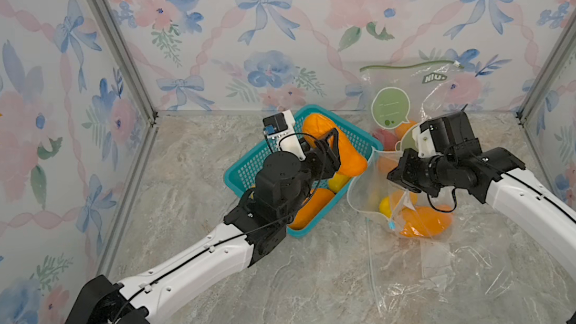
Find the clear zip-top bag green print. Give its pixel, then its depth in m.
(397, 95), 0.975 m
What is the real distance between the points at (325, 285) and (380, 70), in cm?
51.9
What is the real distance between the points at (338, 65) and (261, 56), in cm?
22.2
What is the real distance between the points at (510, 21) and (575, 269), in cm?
75.7
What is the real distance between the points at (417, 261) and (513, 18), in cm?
67.2
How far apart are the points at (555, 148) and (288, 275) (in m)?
0.83
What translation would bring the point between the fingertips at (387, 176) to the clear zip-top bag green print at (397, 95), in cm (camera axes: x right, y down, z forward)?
4.9, -19.5, 13.5
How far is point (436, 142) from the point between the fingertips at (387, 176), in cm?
18.5
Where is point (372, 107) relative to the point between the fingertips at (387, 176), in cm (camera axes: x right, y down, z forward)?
-1.5, -16.4, 13.0
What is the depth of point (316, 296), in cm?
87.7
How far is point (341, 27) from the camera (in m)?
1.04
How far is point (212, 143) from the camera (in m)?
1.17
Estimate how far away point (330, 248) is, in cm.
95.2
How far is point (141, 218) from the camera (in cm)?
101.0
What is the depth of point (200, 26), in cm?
103.9
